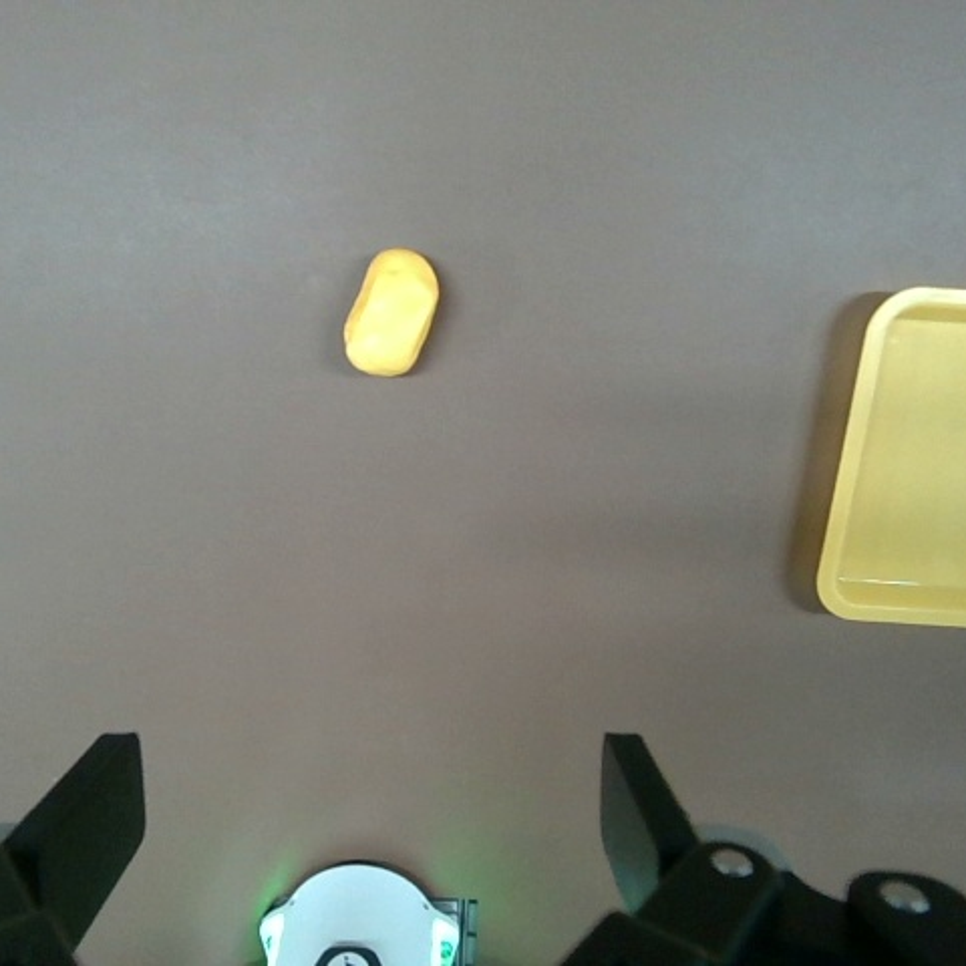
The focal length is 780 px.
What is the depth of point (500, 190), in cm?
57.9
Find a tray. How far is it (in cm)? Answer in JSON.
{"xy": [942, 534], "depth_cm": 63.3}
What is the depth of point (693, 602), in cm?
65.2
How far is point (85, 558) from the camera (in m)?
0.66
